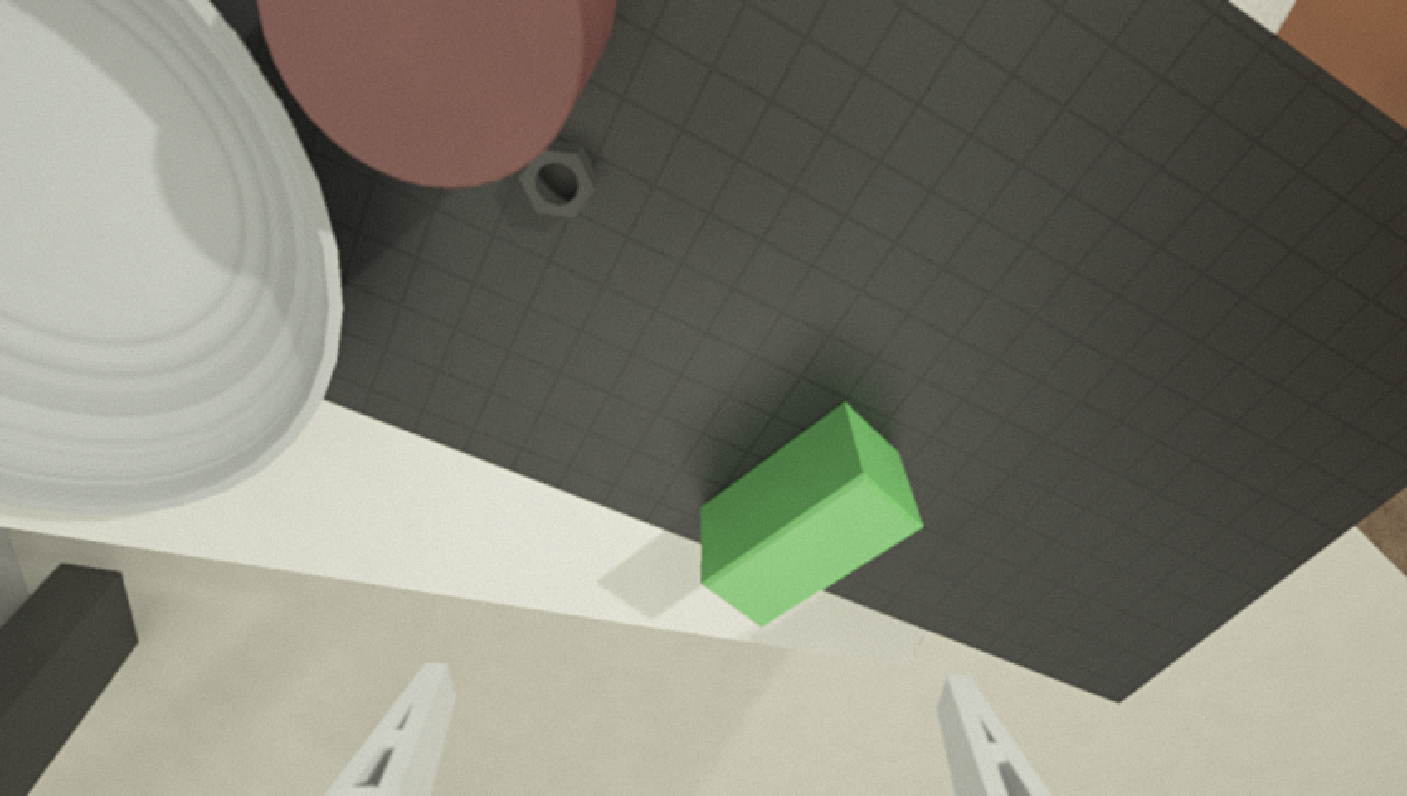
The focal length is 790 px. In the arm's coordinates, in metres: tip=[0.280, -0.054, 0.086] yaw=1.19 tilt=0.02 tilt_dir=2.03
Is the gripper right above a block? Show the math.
Block: pixel (805, 518)
Where the gripper would land: (699, 346)
Offset right in the image ~ 0.030 m
Offset up in the image ~ -0.033 m
Image right, in the arm's axes = (cos(yaw), sin(yaw)) = (cos(1.19), sin(1.19)) = (0.372, 0.928)
Image up, in the arm's axes = (-sin(yaw), cos(yaw)) = (-0.928, 0.372)
Move = offset right * image right + offset up * image up = 0.030 * (0.372, 0.928) + (-0.033) * (-0.928, 0.372) = (0.042, 0.016) m
New position = tip + move = (0.280, -0.054) + (0.042, 0.016) = (0.322, -0.038) m
Length of the move = sqrt(0.042**2 + 0.016**2) = 0.045 m
Lined up (within 0.02 m)? 0.045 >= 0.02, so no
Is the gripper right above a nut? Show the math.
Nut: pixel (551, 198)
Where the gripper would land: (699, 346)
Offset right in the image ~ -0.039 m
Offset up in the image ~ 0.046 m
Image right, in the arm's axes = (cos(yaw), sin(yaw)) = (cos(1.19), sin(1.19)) = (0.372, 0.928)
Image up, in the arm's axes = (-sin(yaw), cos(yaw)) = (-0.928, 0.372)
Move = offset right * image right + offset up * image up = -0.039 * (0.372, 0.928) + 0.046 * (-0.928, 0.372) = (-0.057, -0.019) m
New position = tip + move = (0.280, -0.054) + (-0.057, -0.019) = (0.223, -0.073) m
Length of the move = sqrt((-0.057)**2 + (-0.019)**2) = 0.060 m
Lined up (within 0.02 m)? 0.060 >= 0.02, so no
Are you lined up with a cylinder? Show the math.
Cylinder: pixel (438, 78)
Where the gripper would land: (699, 346)
Offset right in the image ~ -0.045 m
Offset up in the image ~ 0.085 m
Image right, in the arm's axes = (cos(yaw), sin(yaw)) = (cos(1.19), sin(1.19)) = (0.372, 0.928)
Image up, in the arm's axes = (-sin(yaw), cos(yaw)) = (-0.928, 0.372)
Move = offset right * image right + offset up * image up = -0.045 * (0.372, 0.928) + 0.085 * (-0.928, 0.372) = (-0.096, -0.010) m
New position = tip + move = (0.280, -0.054) + (-0.096, -0.010) = (0.184, -0.064) m
Length of the move = sqrt((-0.096)**2 + (-0.010)**2) = 0.097 m
Lined up (within 0.02 m)? 0.097 >= 0.02, so no
